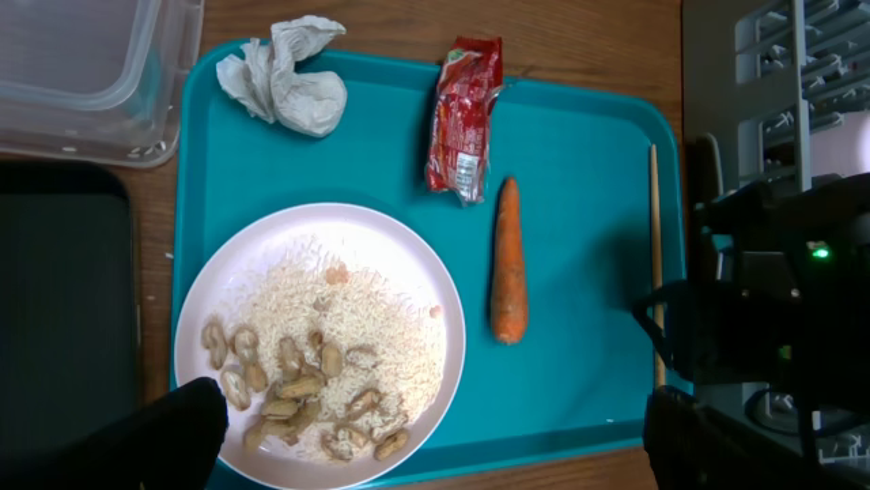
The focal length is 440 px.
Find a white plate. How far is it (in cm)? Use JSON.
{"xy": [360, 236], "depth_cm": 31.1}
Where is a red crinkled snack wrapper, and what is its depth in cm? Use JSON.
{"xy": [469, 80], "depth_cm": 33.8}
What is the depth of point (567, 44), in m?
0.405
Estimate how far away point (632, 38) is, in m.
0.431
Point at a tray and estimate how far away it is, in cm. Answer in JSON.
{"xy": [553, 389], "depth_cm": 36.3}
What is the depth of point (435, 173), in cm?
31.0
